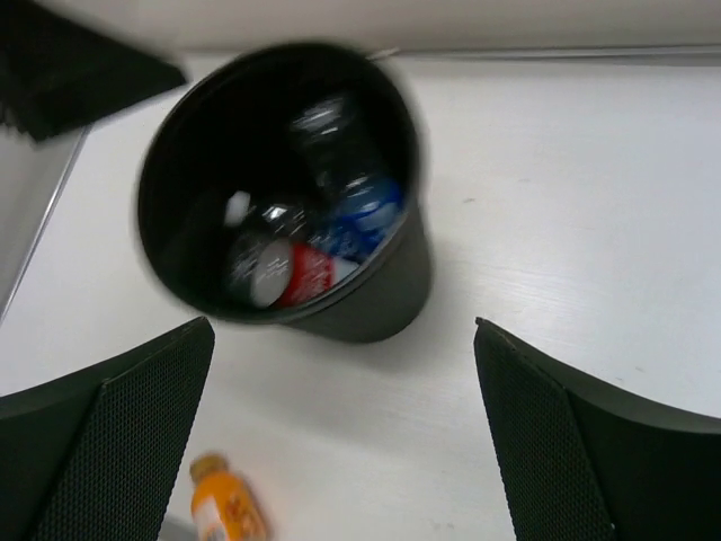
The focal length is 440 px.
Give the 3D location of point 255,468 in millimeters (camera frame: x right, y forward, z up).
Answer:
(-130, 538, -234)

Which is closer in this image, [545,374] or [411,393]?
[545,374]

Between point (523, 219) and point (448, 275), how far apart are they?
0.114 m

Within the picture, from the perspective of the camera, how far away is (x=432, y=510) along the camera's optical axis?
47.2 cm

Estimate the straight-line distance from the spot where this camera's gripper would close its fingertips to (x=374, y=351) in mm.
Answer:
398

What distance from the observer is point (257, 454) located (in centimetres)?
54.2

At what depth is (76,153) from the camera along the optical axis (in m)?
0.806

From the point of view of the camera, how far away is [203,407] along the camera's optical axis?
0.580 meters

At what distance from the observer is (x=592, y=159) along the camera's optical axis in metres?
0.536

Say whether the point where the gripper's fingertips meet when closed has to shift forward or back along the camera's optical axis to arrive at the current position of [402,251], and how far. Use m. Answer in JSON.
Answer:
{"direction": "forward", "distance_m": 0.186}

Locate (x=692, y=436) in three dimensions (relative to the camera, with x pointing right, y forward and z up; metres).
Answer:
(0.039, 0.051, -0.019)

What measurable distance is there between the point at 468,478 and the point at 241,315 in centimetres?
32.0

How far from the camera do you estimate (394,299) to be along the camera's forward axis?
415 millimetres

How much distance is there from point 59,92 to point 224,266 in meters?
0.222

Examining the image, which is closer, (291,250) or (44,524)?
(44,524)

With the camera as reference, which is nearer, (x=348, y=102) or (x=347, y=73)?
(x=347, y=73)

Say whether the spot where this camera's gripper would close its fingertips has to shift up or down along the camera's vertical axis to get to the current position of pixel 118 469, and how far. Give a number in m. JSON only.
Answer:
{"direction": "down", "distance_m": 0.025}

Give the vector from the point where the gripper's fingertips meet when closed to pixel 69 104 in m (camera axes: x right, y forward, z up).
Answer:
(-0.139, 0.068, 0.103)

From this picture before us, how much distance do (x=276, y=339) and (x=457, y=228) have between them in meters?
0.275

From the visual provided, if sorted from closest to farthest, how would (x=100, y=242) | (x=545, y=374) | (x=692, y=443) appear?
(x=692, y=443)
(x=545, y=374)
(x=100, y=242)

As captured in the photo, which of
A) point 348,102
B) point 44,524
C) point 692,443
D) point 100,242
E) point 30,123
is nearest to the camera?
point 692,443

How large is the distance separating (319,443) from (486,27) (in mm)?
596

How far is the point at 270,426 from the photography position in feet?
1.798

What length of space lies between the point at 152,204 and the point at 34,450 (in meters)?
0.327

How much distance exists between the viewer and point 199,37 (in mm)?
775

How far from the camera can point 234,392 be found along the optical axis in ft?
1.883

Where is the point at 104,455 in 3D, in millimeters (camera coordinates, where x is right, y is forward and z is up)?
(-52, 88, -36)
